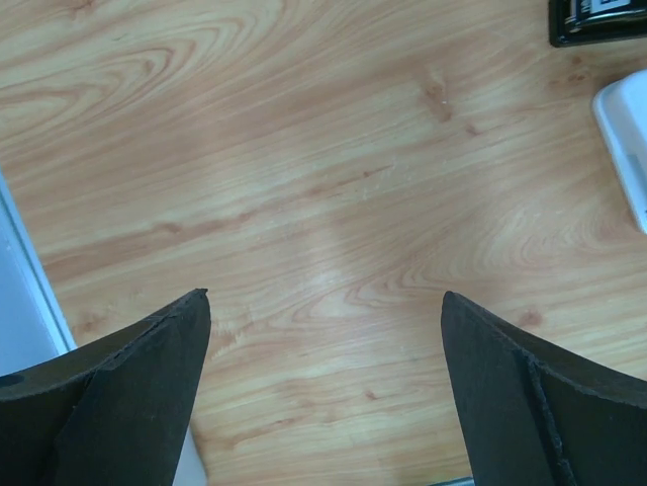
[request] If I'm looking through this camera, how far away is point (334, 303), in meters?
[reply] Roughly 0.325 meters
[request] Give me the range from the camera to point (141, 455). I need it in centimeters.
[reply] Roughly 9.3 centimeters
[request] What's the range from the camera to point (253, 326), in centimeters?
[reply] Roughly 33.5 centimeters
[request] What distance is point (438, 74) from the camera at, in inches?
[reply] Roughly 11.4 inches
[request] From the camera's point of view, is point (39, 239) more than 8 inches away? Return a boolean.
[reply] True
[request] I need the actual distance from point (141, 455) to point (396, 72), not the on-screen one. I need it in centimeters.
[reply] Roughly 27.0 centimeters
